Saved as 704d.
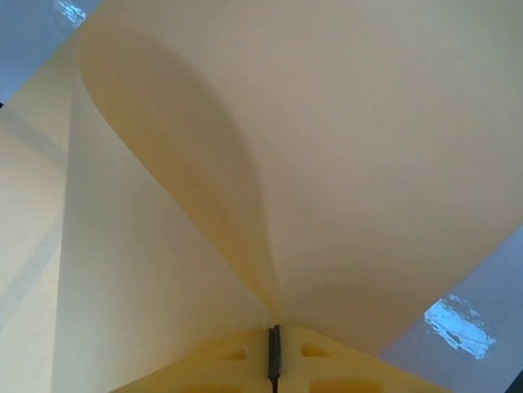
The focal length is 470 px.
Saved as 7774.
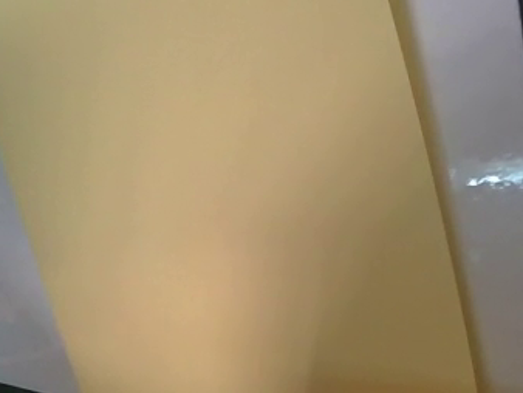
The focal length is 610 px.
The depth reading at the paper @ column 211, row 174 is 0.10m.
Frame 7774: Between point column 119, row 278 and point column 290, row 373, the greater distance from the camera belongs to point column 119, row 278.
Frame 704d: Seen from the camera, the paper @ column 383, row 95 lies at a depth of 0.10m.
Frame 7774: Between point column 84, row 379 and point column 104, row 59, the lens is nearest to point column 104, row 59.
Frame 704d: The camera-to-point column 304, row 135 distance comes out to 0.10m.
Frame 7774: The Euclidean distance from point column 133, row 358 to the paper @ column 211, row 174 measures 0.05m.
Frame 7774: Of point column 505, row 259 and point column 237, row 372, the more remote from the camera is point column 237, row 372.
